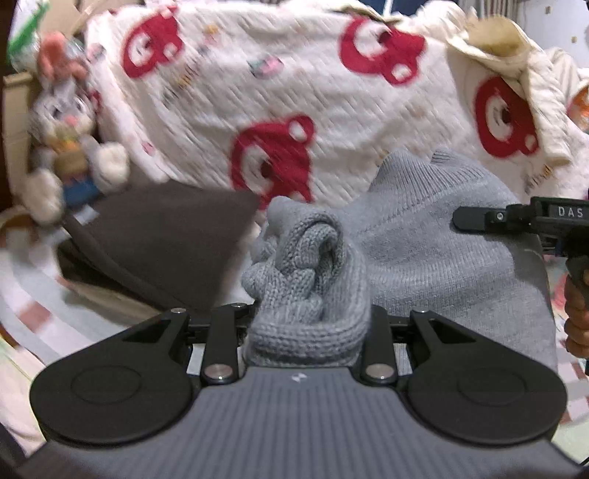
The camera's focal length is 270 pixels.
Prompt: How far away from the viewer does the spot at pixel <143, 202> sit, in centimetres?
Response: It's roughly 42.8 centimetres from the lens.

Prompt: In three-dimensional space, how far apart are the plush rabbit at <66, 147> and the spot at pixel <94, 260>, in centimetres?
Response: They're about 36.2 centimetres apart.

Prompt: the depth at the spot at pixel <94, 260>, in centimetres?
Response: Close to 31.7 centimetres.

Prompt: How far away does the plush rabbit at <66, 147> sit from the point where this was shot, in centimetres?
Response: 45.1 centimetres.

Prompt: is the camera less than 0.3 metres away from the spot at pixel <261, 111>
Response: no

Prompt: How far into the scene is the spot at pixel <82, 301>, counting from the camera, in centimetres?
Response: The camera is 36.1 centimetres from the spot at pixel <82, 301>.

